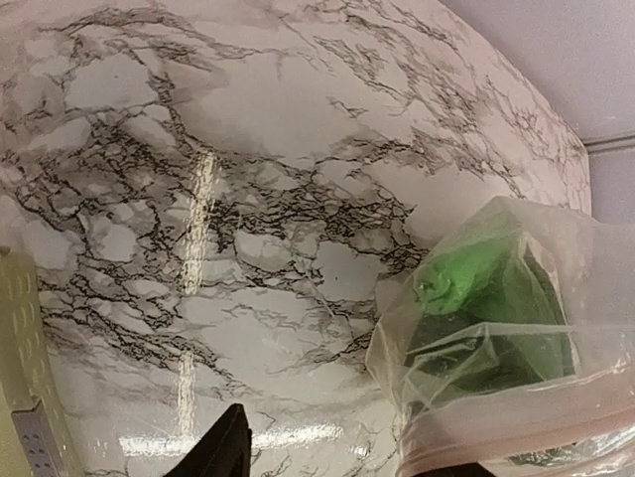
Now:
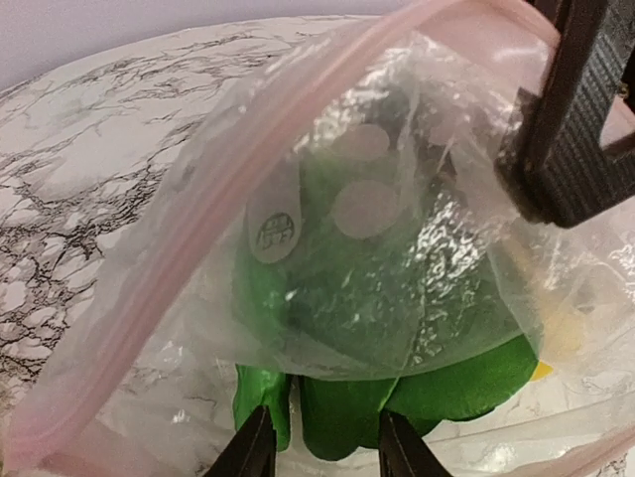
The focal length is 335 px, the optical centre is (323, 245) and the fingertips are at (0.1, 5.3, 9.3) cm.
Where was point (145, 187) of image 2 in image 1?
[302, 199]
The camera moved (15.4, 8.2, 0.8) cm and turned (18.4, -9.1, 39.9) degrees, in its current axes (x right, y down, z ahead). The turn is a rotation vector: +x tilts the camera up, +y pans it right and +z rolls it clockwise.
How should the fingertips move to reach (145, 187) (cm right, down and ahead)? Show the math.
In image 1: (302, 199)
Lens distortion: too large to triangulate
Depth by eye ≈ 21.4 cm
Right of the camera ≈ -12.8 cm
Down from the camera ≈ -4.1 cm
Offset = (right, down, depth) − fingertips = (-12.8, -4.1, 21.4) − (0.1, 5.3, 9.3) = (-12.9, -9.4, 12.1) cm
Between the fingers? no
